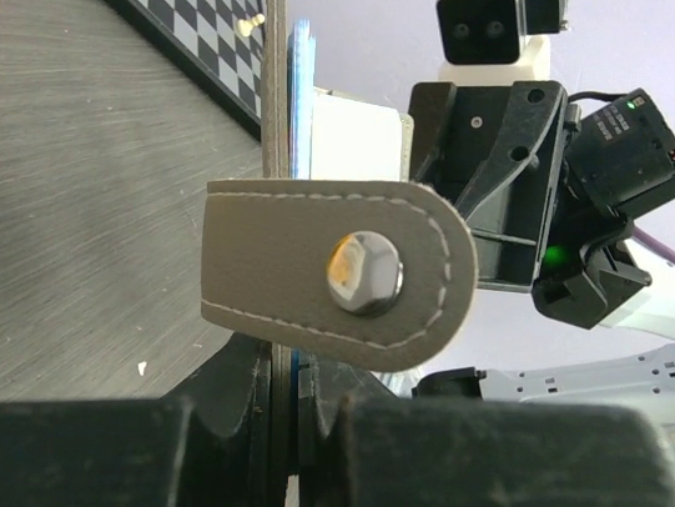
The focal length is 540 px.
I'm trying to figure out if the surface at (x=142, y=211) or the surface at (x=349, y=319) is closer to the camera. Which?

That's the surface at (x=349, y=319).

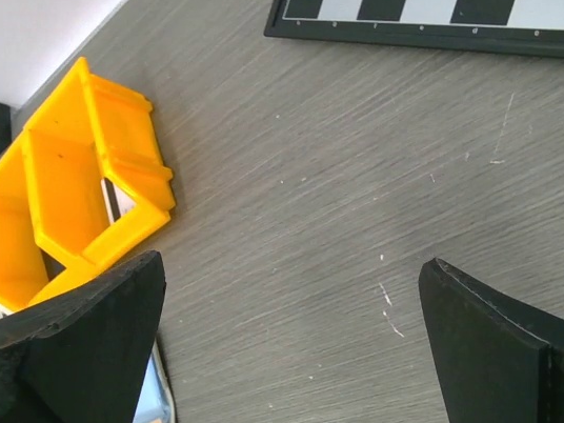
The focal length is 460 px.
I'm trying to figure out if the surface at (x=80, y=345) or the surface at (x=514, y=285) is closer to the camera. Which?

That's the surface at (x=80, y=345).

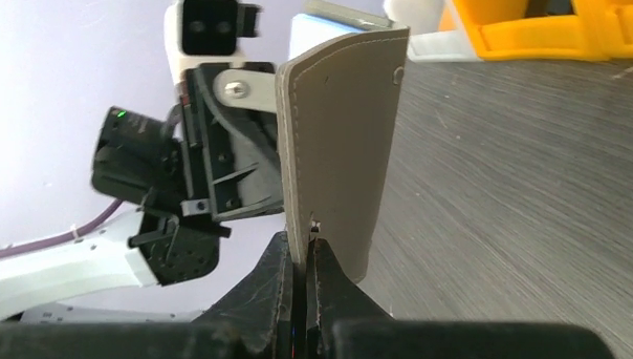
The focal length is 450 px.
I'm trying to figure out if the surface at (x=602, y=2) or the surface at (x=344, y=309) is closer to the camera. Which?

That's the surface at (x=344, y=309).

